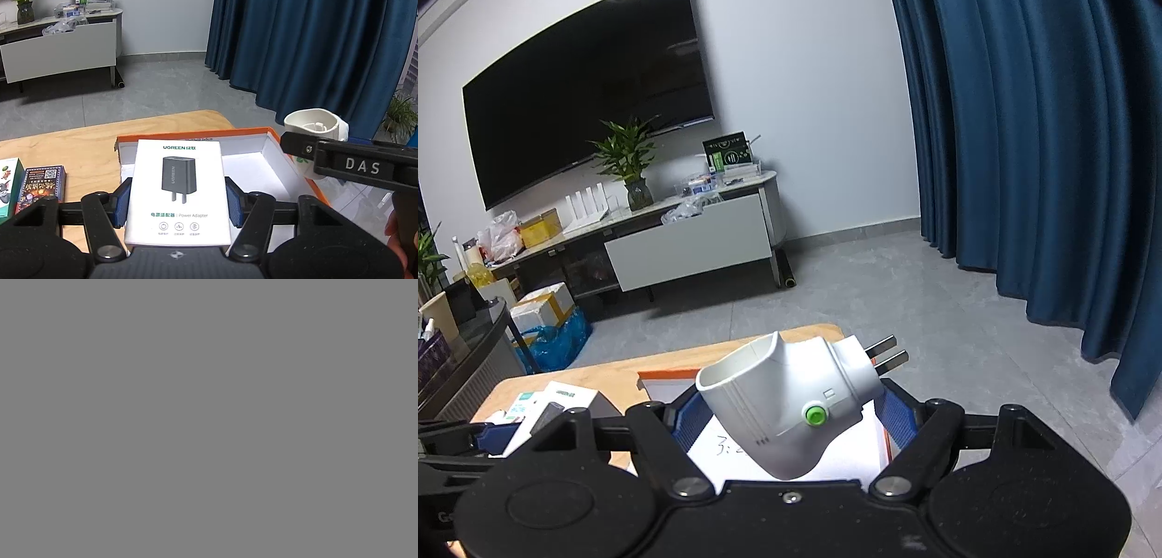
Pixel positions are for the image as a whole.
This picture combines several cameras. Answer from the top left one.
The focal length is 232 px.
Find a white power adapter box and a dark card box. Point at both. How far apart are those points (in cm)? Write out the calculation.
White power adapter box: at (178, 191), depth ≈ 12.5 cm
Dark card box: at (42, 186), depth ≈ 24.3 cm
Offset in the image plane ≈ 17.1 cm
Depth offset = 24.3 - 12.5 = 11.8 cm
Distance = √(offset in the image plane² + depth offset²) = √(17.1² + 11.8²) = 20.8 cm
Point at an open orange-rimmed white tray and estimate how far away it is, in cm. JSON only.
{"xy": [269, 145], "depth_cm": 33.2}
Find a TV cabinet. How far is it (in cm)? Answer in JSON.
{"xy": [62, 54], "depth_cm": 97.9}
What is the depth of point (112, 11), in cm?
112.2
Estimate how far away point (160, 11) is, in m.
1.472
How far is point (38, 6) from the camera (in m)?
1.131
